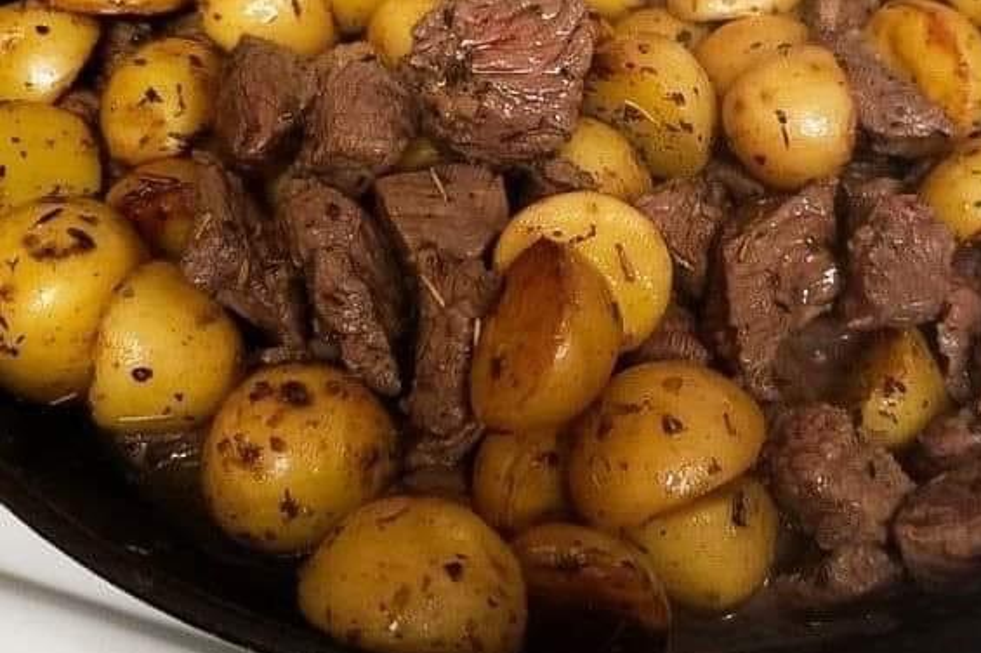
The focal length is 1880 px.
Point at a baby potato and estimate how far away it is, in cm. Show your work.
Location: (417, 586)
Edge pixels: (306, 561), (525, 610)
Apparent span = √((525 − 306)² + (610 − 561)²) = 224 px
Actual span ≈ 4.1 cm
Depth = focal length × actual span / apparent span = 1880 × 4.1 / 224 = 34.4 cm
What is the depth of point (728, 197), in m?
0.443
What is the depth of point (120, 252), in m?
0.399
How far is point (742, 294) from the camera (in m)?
0.403
